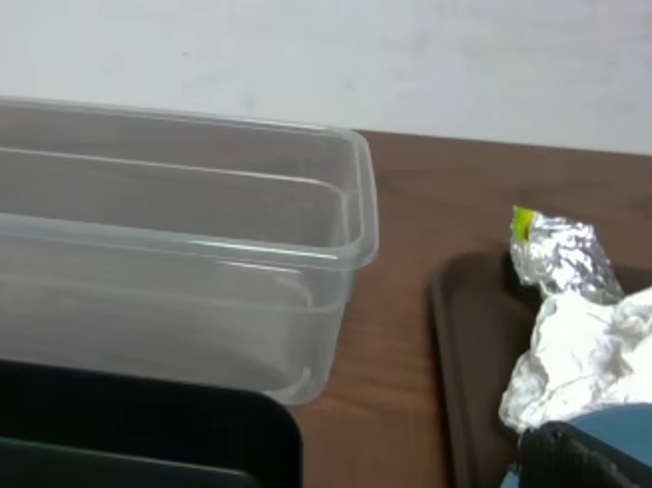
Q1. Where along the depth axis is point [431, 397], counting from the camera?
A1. Roughly 34.5 cm.

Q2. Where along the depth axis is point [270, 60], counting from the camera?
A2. Roughly 58.8 cm.

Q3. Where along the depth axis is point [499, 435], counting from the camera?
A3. Roughly 32.5 cm.

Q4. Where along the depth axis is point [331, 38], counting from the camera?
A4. Roughly 57.9 cm.

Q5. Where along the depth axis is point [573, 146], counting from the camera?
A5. Roughly 64.1 cm.

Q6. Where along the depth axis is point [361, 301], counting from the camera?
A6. Roughly 40.5 cm.

